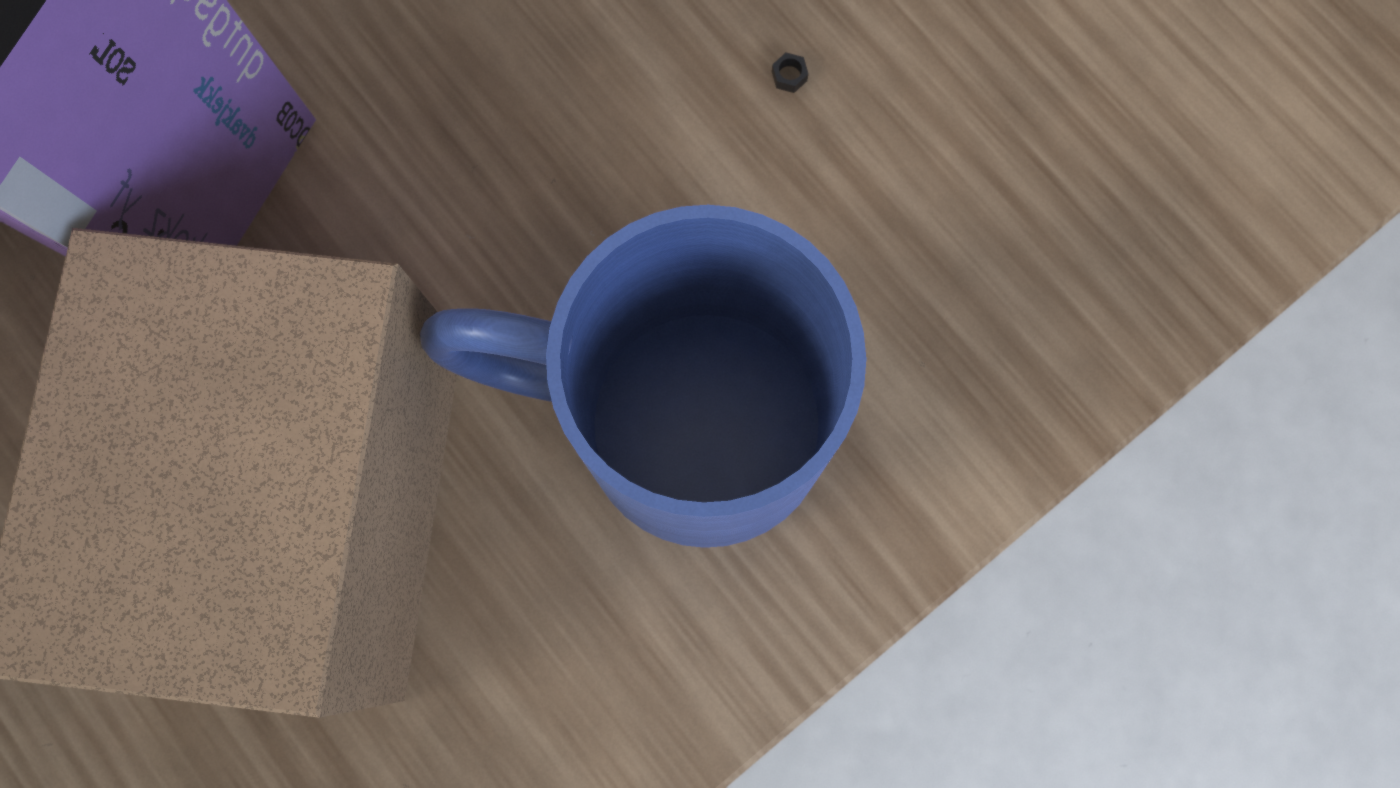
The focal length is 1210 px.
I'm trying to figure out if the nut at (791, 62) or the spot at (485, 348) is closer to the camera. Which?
spot at (485, 348)
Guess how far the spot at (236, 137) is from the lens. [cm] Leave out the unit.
33
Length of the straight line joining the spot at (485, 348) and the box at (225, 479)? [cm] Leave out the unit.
6
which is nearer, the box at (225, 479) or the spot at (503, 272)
box at (225, 479)
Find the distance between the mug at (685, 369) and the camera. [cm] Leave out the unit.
34
